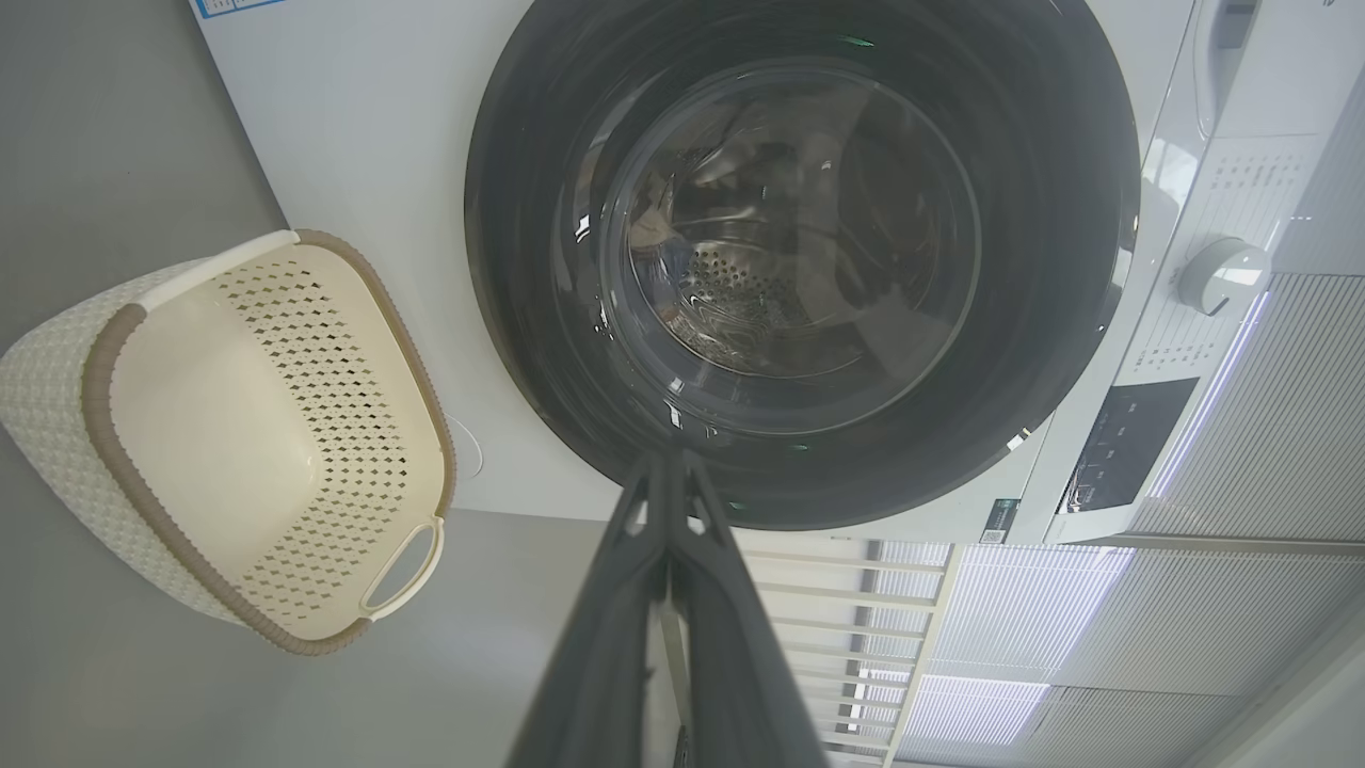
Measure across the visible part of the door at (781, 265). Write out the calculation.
Real size ≈ 45.9 cm
Opposite edges: (470, 265), (1112, 265)
Size in the image = 1112 − 470 = 642 px
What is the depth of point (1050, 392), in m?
0.388
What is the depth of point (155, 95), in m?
0.380
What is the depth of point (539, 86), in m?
0.345
